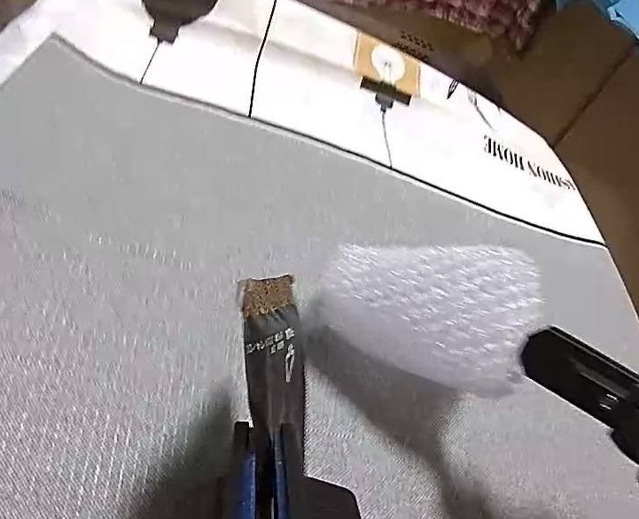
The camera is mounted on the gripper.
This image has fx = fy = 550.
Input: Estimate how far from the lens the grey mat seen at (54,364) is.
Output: 0.17 m
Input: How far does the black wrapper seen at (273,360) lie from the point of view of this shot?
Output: 0.12 m
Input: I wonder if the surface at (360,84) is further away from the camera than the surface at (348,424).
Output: Yes
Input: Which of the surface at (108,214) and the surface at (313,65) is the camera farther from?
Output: The surface at (313,65)
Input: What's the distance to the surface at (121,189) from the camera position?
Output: 0.24 m
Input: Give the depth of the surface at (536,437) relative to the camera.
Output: 0.25 m
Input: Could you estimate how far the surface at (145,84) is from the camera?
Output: 0.29 m
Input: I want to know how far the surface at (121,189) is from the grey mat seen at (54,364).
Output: 0.09 m
